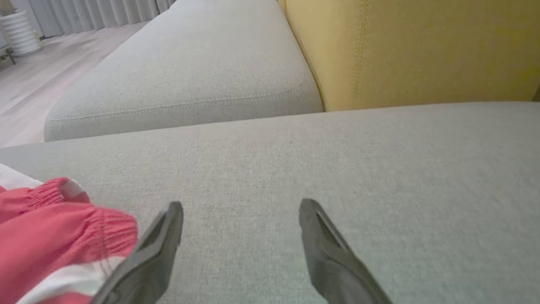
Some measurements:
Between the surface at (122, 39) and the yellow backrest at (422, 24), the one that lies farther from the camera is the surface at (122, 39).
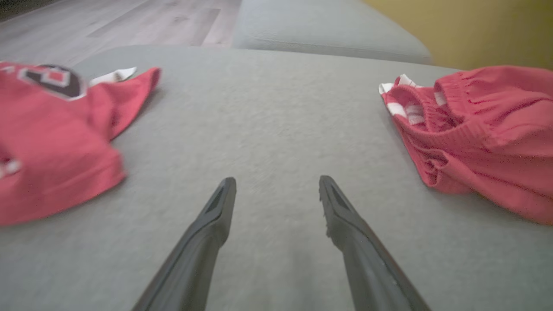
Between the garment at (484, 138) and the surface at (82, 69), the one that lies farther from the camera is the surface at (82, 69).
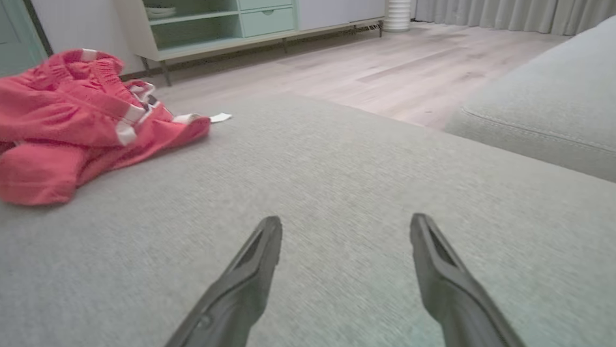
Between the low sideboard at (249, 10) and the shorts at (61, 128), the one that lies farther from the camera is the low sideboard.
